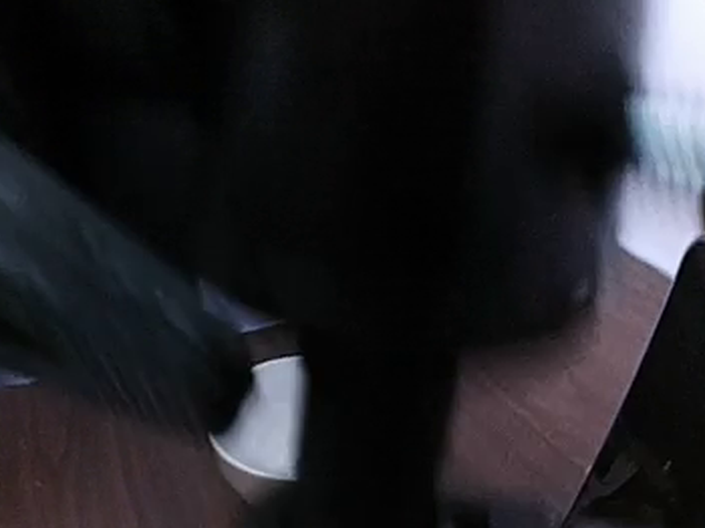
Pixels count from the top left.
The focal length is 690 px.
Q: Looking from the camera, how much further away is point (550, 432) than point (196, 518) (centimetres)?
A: Point (550, 432) is farther from the camera than point (196, 518) by 7.4 cm.
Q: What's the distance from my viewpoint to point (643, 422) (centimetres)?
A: Measured from the camera, point (643, 422) is 23.2 cm away.
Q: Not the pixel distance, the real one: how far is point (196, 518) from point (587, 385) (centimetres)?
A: Straight-line distance, point (196, 518) to point (587, 385): 31.6 cm.
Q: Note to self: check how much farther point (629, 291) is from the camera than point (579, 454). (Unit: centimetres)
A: Relative to point (579, 454), point (629, 291) is further back by 21.7 cm.
